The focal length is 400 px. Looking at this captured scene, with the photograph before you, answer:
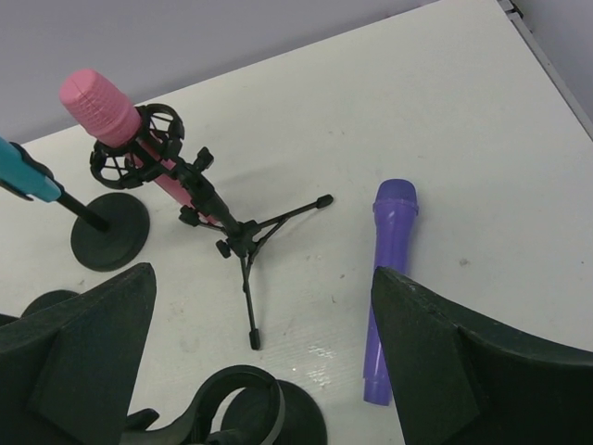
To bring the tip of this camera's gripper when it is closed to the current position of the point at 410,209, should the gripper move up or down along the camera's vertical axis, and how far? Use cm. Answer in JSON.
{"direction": "up", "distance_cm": 3.2}

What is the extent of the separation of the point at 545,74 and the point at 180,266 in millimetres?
520

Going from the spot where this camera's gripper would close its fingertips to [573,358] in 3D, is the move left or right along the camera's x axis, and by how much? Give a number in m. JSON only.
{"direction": "right", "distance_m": 0.056}

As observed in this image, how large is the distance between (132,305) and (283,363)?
345 millimetres

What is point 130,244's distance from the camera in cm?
51.9

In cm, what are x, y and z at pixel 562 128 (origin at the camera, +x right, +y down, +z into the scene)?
(31.1, -11.0, 48.6)

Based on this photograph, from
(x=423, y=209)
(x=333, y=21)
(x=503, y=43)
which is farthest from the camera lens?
(x=333, y=21)

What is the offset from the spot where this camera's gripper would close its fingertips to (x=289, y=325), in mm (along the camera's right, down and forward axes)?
(4, 98, 305)

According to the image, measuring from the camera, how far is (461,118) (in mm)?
516

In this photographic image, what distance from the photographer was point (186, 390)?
1.461 ft

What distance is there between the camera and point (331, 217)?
0.497m

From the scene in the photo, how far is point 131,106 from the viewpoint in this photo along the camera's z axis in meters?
0.334

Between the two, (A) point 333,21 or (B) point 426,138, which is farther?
(A) point 333,21

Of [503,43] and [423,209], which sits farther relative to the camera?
[503,43]

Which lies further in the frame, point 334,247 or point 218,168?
point 218,168

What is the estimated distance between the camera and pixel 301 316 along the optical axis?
17.93 inches

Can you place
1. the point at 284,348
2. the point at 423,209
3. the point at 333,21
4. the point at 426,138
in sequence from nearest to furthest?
the point at 284,348 < the point at 423,209 < the point at 426,138 < the point at 333,21

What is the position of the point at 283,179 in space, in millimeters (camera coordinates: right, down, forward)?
(-17, -57, 530)

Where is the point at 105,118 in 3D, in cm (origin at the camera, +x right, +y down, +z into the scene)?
(-15.6, -8.5, 31.6)

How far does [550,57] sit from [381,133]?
26.9 cm

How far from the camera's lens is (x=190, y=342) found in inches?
18.38

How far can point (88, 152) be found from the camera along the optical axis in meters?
0.615

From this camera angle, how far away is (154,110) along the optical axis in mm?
367

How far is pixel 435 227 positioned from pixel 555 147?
6.62 inches

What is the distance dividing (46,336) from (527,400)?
8.5 cm

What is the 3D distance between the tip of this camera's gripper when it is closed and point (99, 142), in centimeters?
27.5

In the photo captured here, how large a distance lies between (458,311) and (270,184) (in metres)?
0.445
